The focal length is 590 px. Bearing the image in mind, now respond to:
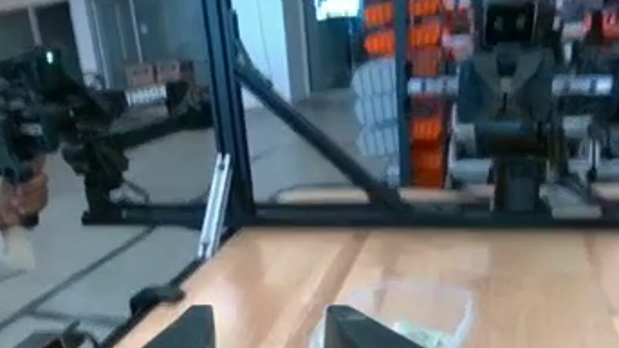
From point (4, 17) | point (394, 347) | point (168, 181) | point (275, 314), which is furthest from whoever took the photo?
point (4, 17)

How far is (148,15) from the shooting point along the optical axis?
4702 mm

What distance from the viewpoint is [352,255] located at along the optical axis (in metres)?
0.692

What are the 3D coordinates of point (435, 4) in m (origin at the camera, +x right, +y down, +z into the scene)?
(0.463, -0.639, 2.412)

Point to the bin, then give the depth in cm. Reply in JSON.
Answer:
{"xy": [415, 316], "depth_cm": 54.1}

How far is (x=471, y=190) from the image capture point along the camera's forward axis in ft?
2.670

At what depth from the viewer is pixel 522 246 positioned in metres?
0.678

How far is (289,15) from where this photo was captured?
15.365 feet

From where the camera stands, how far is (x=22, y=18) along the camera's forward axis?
4.563 metres

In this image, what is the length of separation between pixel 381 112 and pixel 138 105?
194.0 cm

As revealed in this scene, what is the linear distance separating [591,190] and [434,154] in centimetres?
181.1

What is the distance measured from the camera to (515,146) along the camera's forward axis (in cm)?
71.9

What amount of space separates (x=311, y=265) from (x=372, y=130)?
211.4 cm

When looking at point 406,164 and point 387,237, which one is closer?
point 387,237

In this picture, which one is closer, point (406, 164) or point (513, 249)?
point (513, 249)

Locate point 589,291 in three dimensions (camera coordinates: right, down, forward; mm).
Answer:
(248, 108, 568)

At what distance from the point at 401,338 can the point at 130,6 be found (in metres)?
5.005

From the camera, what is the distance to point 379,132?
272.4cm
